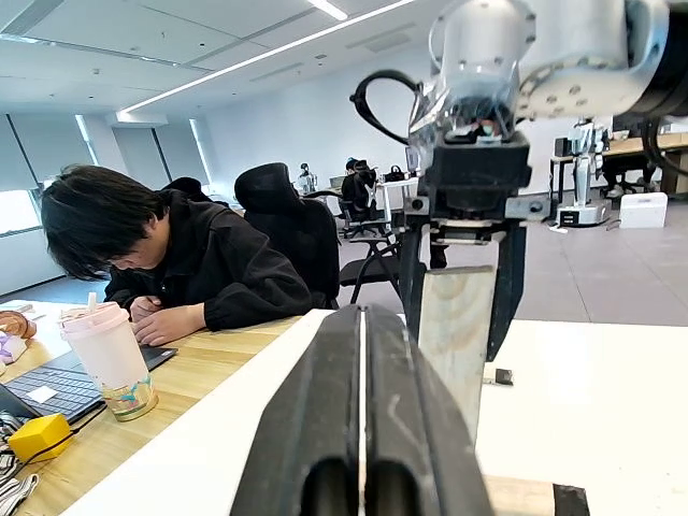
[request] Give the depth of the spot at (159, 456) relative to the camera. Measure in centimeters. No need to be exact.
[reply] 38 cm.
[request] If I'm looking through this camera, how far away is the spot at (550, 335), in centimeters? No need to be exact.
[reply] I'd say 49 cm.
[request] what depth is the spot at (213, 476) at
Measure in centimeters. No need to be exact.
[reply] I'd say 34 cm.
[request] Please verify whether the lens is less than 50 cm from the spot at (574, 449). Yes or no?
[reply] Yes
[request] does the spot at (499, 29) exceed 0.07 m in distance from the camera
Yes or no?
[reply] Yes
